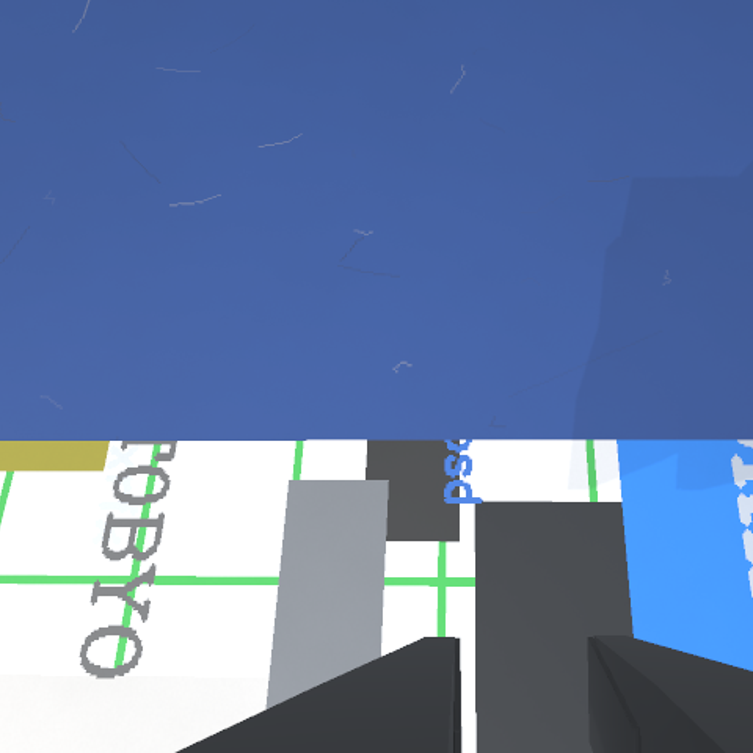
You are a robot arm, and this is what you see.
L/R offset from the jaws to pixel [0, 120] (cm; use signs: + is left) = 18
pixel [0, 120] vertical displacement from end effector boresight, wrist camera (cm; positive means up) = 15
Camera frame vertical offset sign from the gripper axis for pixel [485, 739] = down
